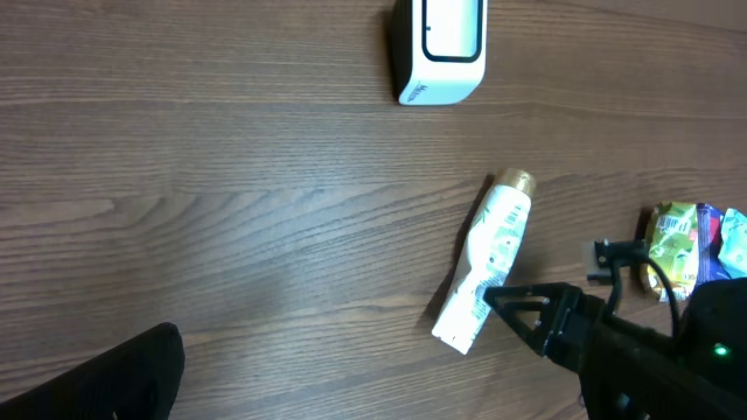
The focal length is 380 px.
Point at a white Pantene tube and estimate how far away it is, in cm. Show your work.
Pixel: (498, 223)
Edge pixels: (454, 348), (518, 170)
Size in the image = √((518 − 454)² + (348 − 170)²) = 189 px
Actual size ≈ 21.4 cm
Depth = focal length × actual size ÷ size in the image = 380 × 21.4 ÷ 189 = 43.0 cm
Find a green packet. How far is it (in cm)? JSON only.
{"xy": [672, 223], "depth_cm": 51.3}
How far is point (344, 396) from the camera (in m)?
0.37
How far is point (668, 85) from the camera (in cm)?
61.9
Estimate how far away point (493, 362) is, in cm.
43.7
